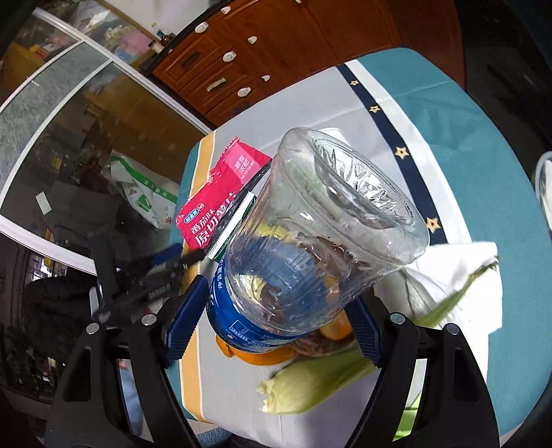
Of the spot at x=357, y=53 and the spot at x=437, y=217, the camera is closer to the spot at x=437, y=217.
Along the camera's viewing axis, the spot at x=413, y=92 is 21.6 cm out.
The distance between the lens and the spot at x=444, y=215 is 15.8 cm.
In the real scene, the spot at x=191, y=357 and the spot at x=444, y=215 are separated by 37.9 cm, point to point.
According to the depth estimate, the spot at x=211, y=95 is 101.0 cm from the camera.
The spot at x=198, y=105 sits 105.3 cm from the camera.
